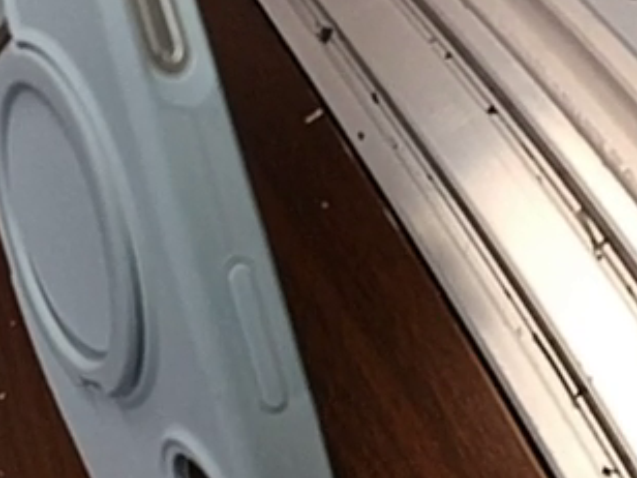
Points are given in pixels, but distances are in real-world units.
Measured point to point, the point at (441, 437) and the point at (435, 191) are 7.2 centimeters apart.
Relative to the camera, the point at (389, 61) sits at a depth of 22.4 centimeters.
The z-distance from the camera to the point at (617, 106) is 18.9 centimeters.
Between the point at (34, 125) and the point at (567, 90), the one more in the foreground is the point at (34, 125).
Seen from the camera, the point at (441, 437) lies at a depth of 17.8 centimeters.
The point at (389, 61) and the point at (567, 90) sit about 6.0 centimeters from each other.
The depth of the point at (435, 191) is 20.4 centimeters.
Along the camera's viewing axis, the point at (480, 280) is 18.9 centimeters out.
